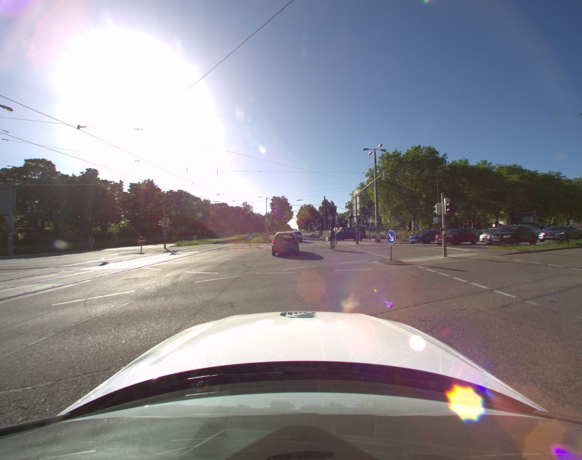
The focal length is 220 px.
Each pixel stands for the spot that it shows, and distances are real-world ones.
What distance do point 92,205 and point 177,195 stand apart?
22.5 metres

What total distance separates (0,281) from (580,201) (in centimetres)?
9999

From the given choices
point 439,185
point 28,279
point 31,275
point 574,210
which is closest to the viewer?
point 28,279

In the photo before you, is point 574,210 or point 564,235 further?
point 574,210

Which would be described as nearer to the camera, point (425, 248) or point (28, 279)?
point (28, 279)

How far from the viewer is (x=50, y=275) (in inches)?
324

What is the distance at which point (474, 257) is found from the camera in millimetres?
10515

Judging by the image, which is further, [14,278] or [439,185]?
[439,185]

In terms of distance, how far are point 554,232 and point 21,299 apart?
34722 millimetres

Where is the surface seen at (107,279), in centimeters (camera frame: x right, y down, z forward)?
(-620, 167, 721)

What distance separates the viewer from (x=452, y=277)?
6.45m

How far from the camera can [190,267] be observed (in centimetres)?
900

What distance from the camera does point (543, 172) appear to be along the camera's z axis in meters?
56.6

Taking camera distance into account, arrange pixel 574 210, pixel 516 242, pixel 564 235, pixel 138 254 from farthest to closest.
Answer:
pixel 574 210 → pixel 564 235 → pixel 516 242 → pixel 138 254

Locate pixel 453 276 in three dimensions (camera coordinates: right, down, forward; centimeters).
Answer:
(473, 141, 648)

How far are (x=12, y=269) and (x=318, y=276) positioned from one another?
13.9 metres

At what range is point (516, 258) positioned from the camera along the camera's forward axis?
9921mm

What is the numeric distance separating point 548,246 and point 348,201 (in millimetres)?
54071

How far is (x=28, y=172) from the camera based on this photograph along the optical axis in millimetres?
31203

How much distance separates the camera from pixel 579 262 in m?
8.51

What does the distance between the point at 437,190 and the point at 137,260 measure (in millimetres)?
42184

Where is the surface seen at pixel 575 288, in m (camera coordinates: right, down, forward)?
(6.68, 1.42, 5.18)

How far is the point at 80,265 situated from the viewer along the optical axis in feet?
35.5
